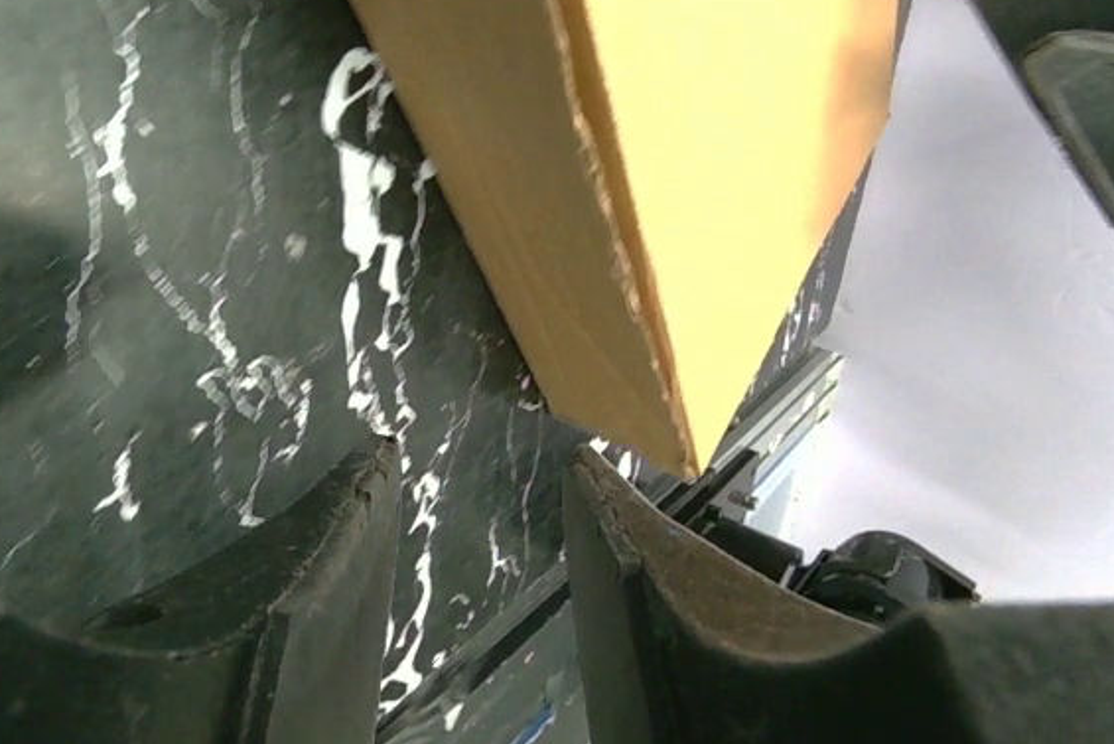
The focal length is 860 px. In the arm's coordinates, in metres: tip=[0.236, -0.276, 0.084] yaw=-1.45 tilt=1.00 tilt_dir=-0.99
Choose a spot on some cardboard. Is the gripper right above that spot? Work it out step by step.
Cardboard: at (631, 28)
Going straight down, the gripper lands at: (221, 351)
Error right in the image ~ 0.055 m
Error up in the image ~ 0.065 m
Image right, in the arm's axes = (cos(yaw), sin(yaw)) = (cos(-1.45), sin(-1.45)) = (0.121, -0.993)
Image up, in the arm's axes = (-sin(yaw), cos(yaw)) = (0.993, 0.121)
Move = error right * image right + error up * image up = 0.055 * (0.121, -0.993) + 0.065 * (0.993, 0.121) = (0.071, -0.047) m
Target = tip + move = (0.236, -0.276) + (0.071, -0.047) = (0.307, -0.323) m
Length of the move = sqrt(0.071**2 + (-0.047)**2) = 0.085 m
Lined up (within 0.02 m)? 0.085 >= 0.02, so no
